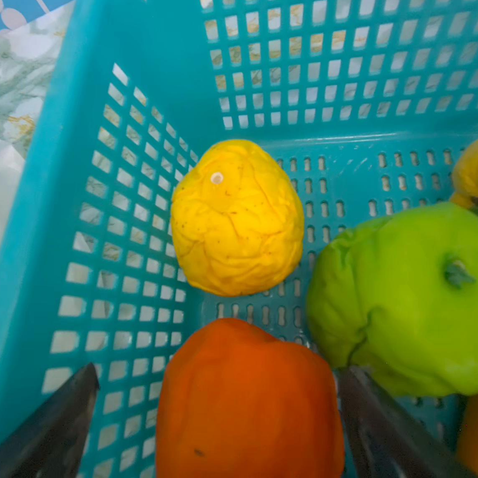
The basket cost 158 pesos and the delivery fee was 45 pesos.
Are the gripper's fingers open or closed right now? They look open
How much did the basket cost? The basket cost 158 pesos.
How far laterally do the gripper fingers have to travel to be aligned with the orange fruit located at (248, 402)? Tell me briefly. 1.1 cm to the right.
What's the forward offset of the round yellow fruit located at (236, 216) from the fingertips along the tool axis? Tell me briefly. Roughly 4.0 cm.
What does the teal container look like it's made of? Plastic
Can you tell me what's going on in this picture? A gripper is reaching into a teal basket with slotted sides that holds wrinkly yellow, green and orange fruit-like objects.
How far left or right should I steer the arm to line up with the round yellow fruit located at (236, 216)? Tell me briefly. 1.0 cm to the right.
